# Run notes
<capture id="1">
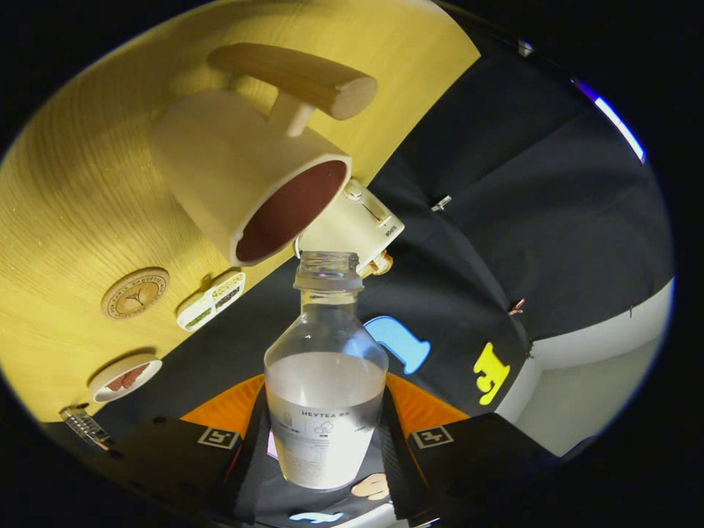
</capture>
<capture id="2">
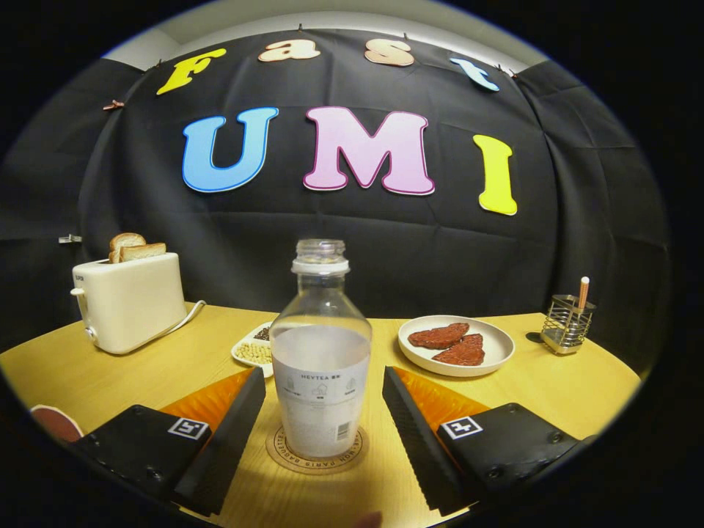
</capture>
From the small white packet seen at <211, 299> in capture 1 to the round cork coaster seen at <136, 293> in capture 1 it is 165 millimetres.
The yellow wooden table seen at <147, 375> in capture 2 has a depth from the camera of 204 millimetres.
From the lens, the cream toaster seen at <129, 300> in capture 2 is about 244 millimetres away.
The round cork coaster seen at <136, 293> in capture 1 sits 153 millimetres from the camera.
